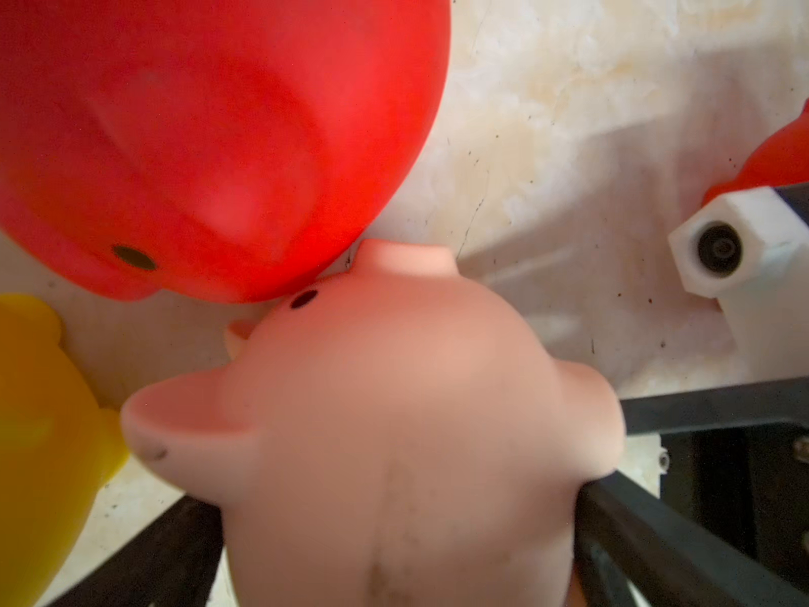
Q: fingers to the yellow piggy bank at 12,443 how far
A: ~0.086 m
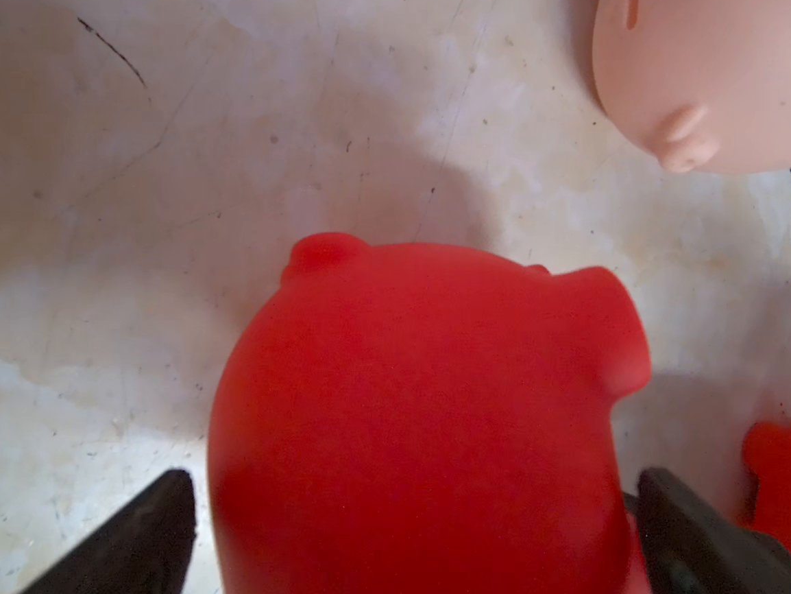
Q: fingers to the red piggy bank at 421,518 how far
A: ~0.022 m
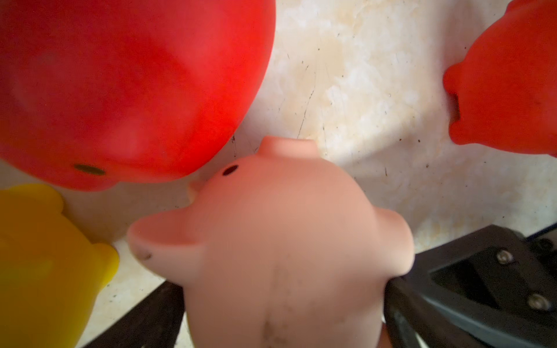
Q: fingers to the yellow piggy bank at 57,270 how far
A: ~0.095 m
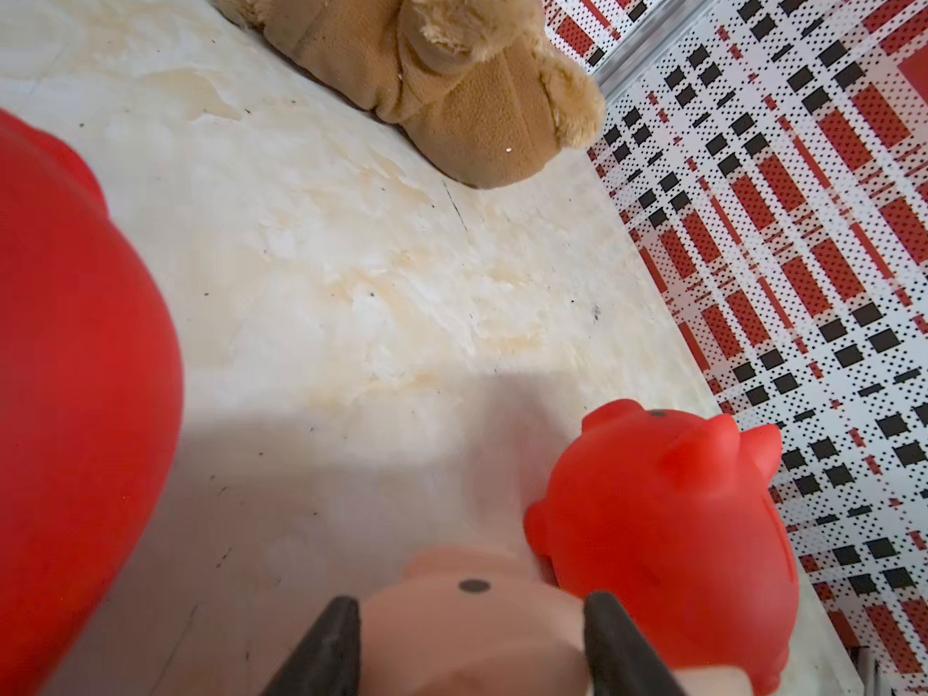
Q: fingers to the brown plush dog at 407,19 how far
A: ~0.253 m
